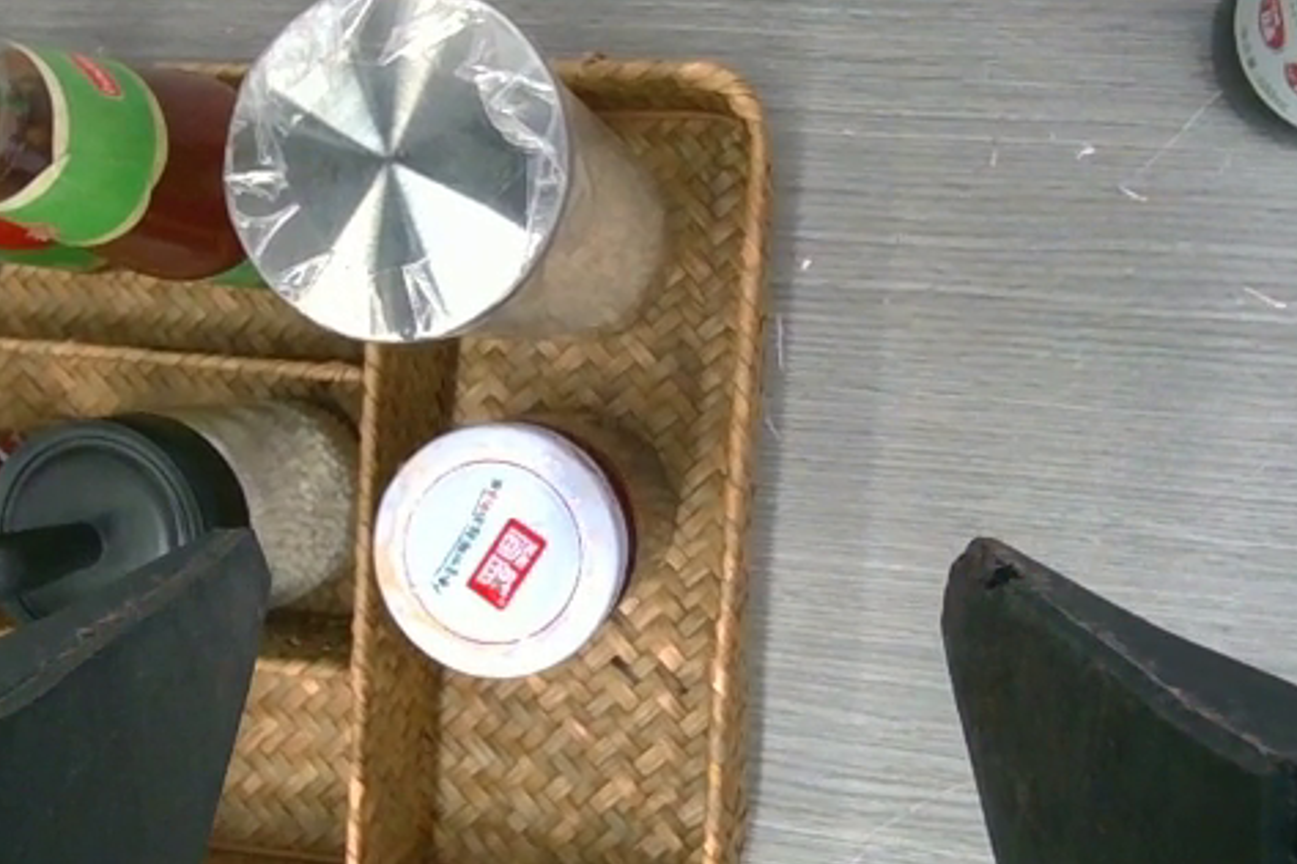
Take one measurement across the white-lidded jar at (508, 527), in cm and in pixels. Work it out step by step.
Real size: about 6.0 cm
Endpoints: (418, 452), (610, 611)
Size in pixels = sqrt((610 - 418)^2 + (611 - 452)^2) = 249 px
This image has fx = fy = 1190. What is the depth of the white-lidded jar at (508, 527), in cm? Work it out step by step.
Depth = focal length * real size / size in pixels = 1190 * 6.0 / 249 = 28.7 cm
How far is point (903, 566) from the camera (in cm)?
36.2
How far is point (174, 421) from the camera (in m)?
0.303
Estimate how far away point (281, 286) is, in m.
0.230
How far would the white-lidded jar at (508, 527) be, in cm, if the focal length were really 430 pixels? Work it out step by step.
Depth = focal length * real size / size in pixels = 430 * 6.0 / 249 = 10.4 cm
